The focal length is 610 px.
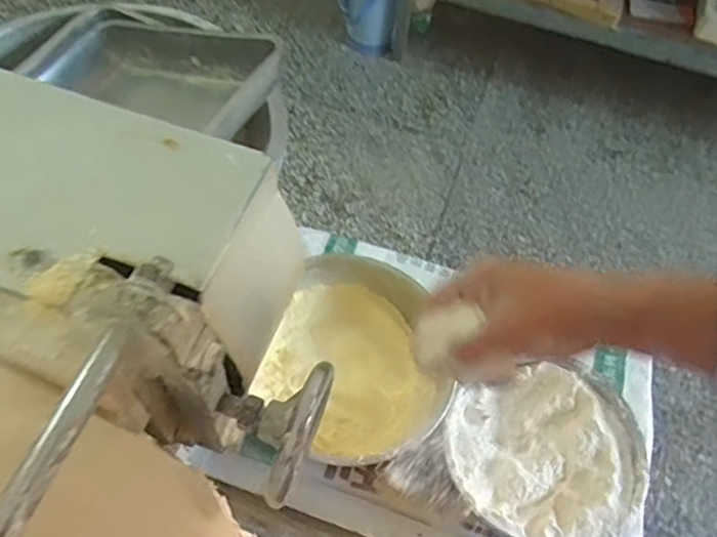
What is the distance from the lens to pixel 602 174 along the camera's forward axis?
187.0 cm

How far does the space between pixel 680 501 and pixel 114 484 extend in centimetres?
139.0

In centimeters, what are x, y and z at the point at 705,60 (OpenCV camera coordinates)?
(97.0, -58.0, 171.6)

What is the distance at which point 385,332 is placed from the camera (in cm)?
77.7

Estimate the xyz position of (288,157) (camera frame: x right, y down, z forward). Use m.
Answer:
(-0.201, -0.318, 1.753)

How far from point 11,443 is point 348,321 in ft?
1.72

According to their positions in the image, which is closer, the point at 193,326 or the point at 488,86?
the point at 193,326

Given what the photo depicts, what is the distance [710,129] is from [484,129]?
719 millimetres

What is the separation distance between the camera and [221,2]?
6.933ft

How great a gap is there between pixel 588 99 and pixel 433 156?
2.040 ft

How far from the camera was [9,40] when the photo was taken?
0.96 m

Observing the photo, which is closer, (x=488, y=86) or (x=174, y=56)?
(x=174, y=56)

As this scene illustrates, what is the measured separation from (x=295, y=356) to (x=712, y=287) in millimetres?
501

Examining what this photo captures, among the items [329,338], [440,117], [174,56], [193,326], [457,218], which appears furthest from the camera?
[440,117]

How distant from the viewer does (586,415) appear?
71.7 cm

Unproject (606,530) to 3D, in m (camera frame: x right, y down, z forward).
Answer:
(0.258, 0.272, 0.637)

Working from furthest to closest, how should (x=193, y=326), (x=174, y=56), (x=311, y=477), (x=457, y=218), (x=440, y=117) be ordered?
(x=440, y=117), (x=457, y=218), (x=174, y=56), (x=311, y=477), (x=193, y=326)

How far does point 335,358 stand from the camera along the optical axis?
0.76m

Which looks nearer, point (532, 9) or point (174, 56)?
point (174, 56)

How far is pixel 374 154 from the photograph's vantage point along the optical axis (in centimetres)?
179.4

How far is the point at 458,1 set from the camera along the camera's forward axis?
186.3cm

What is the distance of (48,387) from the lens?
0.960 ft

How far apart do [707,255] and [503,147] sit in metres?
0.65
